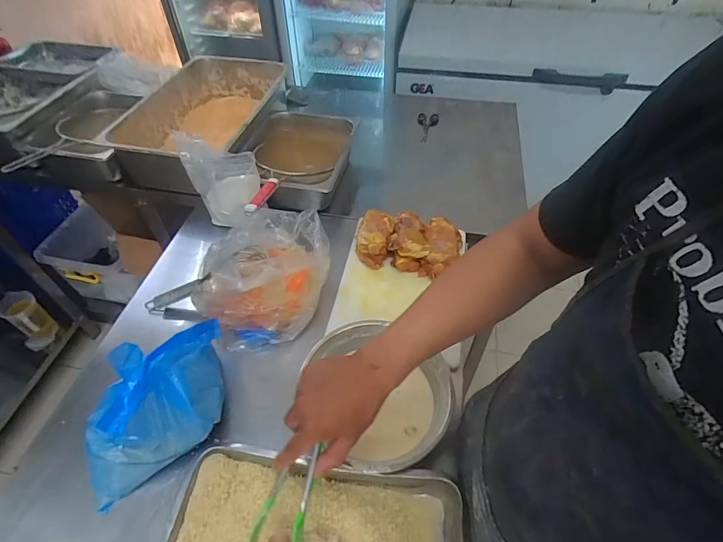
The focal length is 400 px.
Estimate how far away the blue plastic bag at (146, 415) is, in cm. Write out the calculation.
Edges: (212, 319), (100, 511)
Physical size ≈ 31.4 cm
Size in pixels = √((212 - 100)² + (511 - 319)²) = 222 px
Depth = focal length · physical size / size in pixels = 400 · 31.4 / 222 = 56.6 cm
